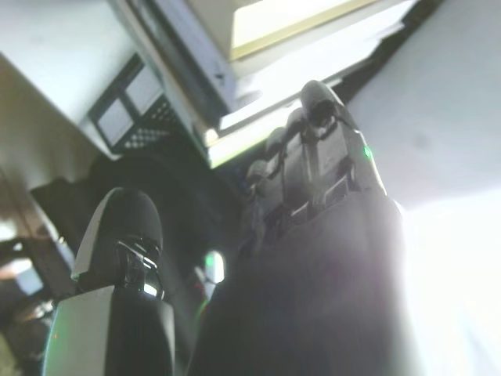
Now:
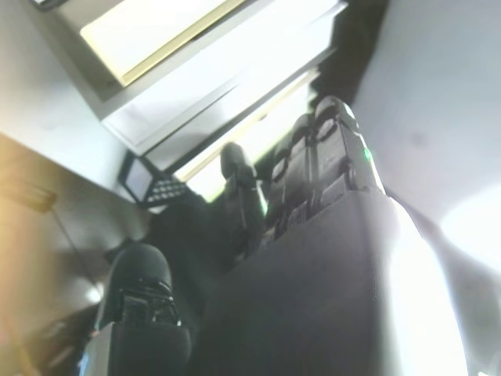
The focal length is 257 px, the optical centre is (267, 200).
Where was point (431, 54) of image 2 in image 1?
[415, 75]
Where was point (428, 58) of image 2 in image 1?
[412, 77]
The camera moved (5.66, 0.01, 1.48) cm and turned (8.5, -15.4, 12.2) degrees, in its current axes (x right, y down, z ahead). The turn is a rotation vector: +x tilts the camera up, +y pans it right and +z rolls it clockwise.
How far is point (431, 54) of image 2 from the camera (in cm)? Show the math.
In image 1: (415, 75)
Lens distortion: small
With the camera's turn undone = (415, 75) rotated by (-8.5, 15.4, -12.2) degrees = (476, 61)
Shift in x = 476 - 431 = 45 px
Pixels from centre = 476 - 267 = 209 px
Depth = (focal length × move right - pixels from centre × move ahead) / shift = (257 × 5.66 - 209 × 1.48) / 45 = (1454.62 - 309.32) / 45 = 1145.3 / 45 = 25.5 cm
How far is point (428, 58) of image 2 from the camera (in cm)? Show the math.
In image 1: (412, 77)
Lens distortion: small
With the camera's turn undone = (412, 77) rotated by (-8.5, 15.4, -12.2) degrees = (473, 64)
Shift in x = 473 - 428 = 45 px
Pixels from centre = 473 - 267 = 206 px
Depth = (focal length × move right - pixels from centre × move ahead) / shift = (257 × 5.66 - 206 × 1.48) / 45 = (1454.62 - 304.88) / 45 = 1149.74 / 45 = 25.5 cm
